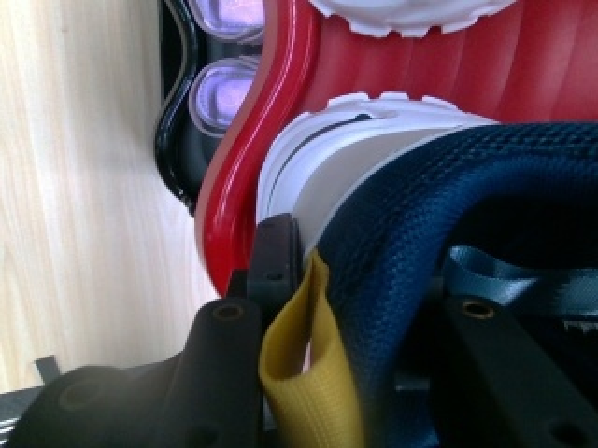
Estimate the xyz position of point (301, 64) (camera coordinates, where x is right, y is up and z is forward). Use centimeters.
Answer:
(0.1, 6.0, 15.2)

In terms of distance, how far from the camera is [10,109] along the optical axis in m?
0.38

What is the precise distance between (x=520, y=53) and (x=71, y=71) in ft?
1.30

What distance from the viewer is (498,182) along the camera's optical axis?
8.0 centimetres

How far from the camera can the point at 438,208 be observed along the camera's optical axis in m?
0.08

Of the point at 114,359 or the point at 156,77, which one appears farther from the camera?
the point at 114,359

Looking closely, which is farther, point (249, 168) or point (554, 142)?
point (249, 168)

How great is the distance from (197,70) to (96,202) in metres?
0.20

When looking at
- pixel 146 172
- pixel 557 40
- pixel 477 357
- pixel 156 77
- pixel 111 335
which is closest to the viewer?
pixel 477 357

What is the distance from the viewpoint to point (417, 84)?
152 millimetres

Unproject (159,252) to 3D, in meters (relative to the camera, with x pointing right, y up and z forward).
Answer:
(-0.166, -0.035, 0.481)

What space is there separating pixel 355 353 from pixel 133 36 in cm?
42.6

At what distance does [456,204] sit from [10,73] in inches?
17.35

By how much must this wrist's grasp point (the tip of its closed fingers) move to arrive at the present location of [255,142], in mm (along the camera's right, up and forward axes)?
(-24, 38, 46)

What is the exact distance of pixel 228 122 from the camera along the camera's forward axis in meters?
0.34

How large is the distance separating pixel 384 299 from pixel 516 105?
0.12 meters

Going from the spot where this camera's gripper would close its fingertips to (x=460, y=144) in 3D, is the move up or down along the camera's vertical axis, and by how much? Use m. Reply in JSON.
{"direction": "up", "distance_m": 0.022}

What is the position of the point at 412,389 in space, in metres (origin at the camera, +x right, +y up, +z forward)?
(0.021, -0.031, 0.076)

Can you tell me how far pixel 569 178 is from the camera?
0.08 metres

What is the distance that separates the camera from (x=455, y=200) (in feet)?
0.26

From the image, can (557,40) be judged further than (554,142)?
Yes

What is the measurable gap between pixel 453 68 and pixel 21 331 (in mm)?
509

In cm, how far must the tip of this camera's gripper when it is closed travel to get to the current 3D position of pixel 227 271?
7.1

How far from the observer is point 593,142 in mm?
78

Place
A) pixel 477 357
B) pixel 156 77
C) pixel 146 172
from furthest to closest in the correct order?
pixel 146 172
pixel 156 77
pixel 477 357

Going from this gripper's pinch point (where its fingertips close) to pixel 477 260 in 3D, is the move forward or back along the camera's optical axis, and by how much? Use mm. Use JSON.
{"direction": "back", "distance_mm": 21}

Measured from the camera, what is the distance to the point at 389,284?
0.07 m
